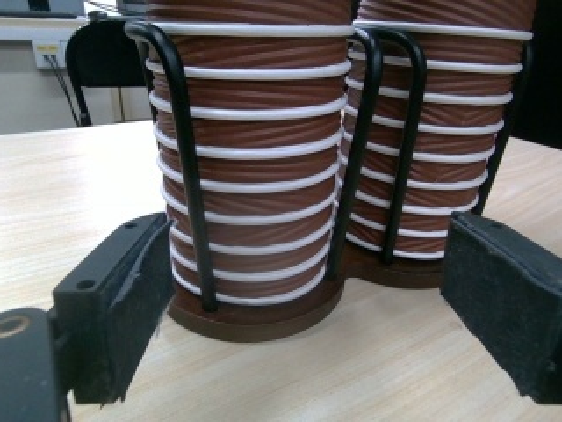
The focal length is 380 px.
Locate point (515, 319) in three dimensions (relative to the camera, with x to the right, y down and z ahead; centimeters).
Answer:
(4.6, 2.1, 7.6)

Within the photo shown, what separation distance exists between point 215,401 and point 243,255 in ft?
0.189

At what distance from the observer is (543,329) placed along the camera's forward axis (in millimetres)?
69

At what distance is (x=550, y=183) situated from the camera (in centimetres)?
37.9

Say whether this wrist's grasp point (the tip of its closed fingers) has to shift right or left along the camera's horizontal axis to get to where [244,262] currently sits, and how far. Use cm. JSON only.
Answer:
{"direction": "left", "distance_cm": 2.2}

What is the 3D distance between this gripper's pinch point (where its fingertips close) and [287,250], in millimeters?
54

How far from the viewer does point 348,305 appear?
199 millimetres

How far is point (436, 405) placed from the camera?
15.0 cm

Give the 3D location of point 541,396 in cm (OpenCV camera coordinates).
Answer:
(4.8, 3.4, 7.1)

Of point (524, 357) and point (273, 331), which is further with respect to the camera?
point (273, 331)

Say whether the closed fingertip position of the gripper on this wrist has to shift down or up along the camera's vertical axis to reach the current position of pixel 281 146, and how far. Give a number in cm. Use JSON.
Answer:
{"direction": "up", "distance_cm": 3.1}

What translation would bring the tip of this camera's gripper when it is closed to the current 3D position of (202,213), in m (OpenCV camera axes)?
(-0.038, -0.005, 0.037)

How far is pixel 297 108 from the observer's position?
140 mm

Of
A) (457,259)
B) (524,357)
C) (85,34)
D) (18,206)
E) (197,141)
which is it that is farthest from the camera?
(85,34)

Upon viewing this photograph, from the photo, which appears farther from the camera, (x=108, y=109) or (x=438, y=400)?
(x=108, y=109)

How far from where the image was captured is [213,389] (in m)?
0.149

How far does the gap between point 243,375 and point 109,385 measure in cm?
9.7

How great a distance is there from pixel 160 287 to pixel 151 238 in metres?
0.013

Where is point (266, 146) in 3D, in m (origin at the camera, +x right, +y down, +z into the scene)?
(-0.006, -0.024, 0.142)

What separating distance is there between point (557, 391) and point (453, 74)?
143 millimetres

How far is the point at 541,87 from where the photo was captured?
75.6cm

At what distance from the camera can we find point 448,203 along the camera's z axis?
7.92 inches

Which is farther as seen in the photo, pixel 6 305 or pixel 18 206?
pixel 18 206

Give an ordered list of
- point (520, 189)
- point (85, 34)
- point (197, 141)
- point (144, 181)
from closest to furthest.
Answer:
point (197, 141) < point (144, 181) < point (520, 189) < point (85, 34)

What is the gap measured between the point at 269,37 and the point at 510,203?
0.289 m

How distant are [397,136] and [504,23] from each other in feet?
0.211

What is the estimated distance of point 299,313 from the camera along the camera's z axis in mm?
176
